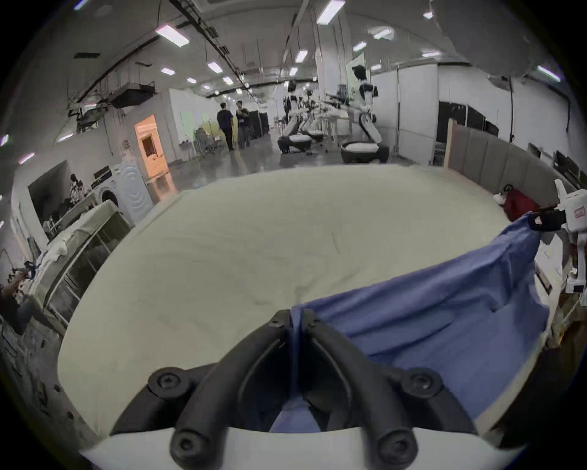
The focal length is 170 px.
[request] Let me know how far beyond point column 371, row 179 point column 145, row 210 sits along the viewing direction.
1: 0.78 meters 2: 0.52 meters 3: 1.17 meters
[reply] 3: 1.17 meters
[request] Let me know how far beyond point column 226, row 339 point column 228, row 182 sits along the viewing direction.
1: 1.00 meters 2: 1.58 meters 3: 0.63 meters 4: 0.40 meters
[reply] 3: 0.63 meters
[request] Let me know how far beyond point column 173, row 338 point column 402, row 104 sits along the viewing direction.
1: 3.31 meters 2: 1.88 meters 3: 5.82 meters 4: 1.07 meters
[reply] 2: 1.88 meters
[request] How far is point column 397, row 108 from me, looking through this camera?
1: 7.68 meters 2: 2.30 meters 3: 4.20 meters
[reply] 2: 2.30 meters
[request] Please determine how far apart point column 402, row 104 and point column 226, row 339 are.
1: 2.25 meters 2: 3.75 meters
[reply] 2: 3.75 meters
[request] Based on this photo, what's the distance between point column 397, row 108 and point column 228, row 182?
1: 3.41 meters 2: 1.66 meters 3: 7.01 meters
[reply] 1: 3.41 meters
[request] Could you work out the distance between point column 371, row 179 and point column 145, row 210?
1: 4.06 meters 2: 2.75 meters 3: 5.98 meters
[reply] 2: 2.75 meters
